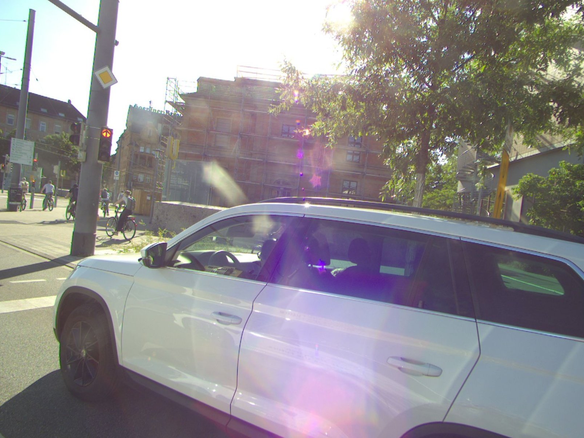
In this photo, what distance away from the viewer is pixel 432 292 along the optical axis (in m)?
2.91

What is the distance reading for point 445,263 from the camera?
5.25 ft

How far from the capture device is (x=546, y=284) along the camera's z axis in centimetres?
147

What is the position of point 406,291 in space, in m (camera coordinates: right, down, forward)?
(0.99, 0.60, 3.07)

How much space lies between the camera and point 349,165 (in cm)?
3283

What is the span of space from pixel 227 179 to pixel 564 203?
24.8m

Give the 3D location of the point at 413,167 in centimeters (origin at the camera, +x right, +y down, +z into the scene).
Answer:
(168, -68, 492)

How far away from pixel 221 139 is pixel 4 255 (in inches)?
1055

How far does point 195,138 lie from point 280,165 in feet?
27.8

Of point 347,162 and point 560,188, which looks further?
point 347,162

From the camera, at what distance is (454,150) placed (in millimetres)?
4813

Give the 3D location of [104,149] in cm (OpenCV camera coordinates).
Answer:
(-456, -163, 897)

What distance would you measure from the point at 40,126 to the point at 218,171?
235 feet

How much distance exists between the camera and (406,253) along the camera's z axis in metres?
1.71

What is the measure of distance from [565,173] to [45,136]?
89.6 m

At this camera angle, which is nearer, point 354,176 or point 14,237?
point 14,237

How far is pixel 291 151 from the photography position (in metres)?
38.9

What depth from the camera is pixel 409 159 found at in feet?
16.1

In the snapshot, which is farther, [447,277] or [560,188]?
[560,188]

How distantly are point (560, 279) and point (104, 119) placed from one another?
10063mm

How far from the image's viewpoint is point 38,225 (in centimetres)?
1485

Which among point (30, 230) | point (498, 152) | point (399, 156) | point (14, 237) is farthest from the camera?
point (30, 230)

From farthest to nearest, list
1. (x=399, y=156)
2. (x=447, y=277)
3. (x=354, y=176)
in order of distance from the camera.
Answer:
(x=354, y=176), (x=399, y=156), (x=447, y=277)
